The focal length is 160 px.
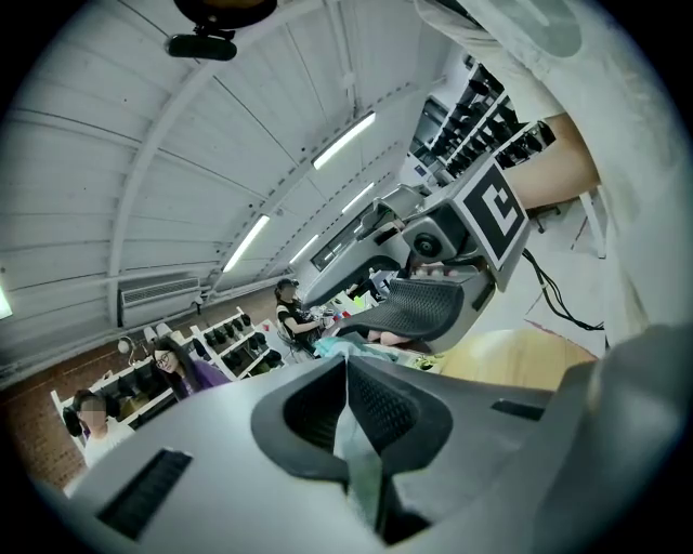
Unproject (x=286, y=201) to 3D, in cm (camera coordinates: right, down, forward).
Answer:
(-113.2, -147.6, 292.5)

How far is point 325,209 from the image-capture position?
4389 millimetres

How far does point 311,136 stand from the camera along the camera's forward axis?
1.919 m

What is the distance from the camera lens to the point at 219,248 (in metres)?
2.462

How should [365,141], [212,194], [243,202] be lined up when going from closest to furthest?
[212,194], [243,202], [365,141]

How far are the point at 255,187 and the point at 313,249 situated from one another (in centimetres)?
319.6

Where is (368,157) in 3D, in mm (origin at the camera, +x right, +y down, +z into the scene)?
(597, -3002, 3534)

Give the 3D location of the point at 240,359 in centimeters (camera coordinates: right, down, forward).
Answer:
(-153.7, 122.2, 204.6)

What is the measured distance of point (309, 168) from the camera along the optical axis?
2287mm

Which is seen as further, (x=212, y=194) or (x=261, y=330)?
(x=261, y=330)

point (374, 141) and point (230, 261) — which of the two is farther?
point (374, 141)

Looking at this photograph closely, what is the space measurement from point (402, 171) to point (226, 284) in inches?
252.78

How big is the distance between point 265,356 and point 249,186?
2731 mm

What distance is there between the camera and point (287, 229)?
3.910 meters

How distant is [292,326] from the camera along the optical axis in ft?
5.373

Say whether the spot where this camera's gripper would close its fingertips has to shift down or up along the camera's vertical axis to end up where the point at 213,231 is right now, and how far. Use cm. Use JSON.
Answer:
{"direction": "up", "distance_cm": 76.4}

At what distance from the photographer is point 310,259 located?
17.263 ft

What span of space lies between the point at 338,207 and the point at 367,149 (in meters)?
1.761

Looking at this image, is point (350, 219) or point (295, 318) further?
point (350, 219)

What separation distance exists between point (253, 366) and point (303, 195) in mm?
3331

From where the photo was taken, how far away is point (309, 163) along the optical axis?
2279mm

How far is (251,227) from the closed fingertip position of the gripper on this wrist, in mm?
2597

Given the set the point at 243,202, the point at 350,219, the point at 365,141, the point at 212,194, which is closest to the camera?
the point at 212,194

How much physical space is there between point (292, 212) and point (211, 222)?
1825 millimetres

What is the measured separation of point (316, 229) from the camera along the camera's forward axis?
468.0cm

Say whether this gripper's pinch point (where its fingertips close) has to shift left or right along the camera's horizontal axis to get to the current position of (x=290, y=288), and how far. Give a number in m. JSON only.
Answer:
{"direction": "left", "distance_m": 0.630}

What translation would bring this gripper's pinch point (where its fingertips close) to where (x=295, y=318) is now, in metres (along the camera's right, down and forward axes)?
(-0.546, 0.394, 1.600)
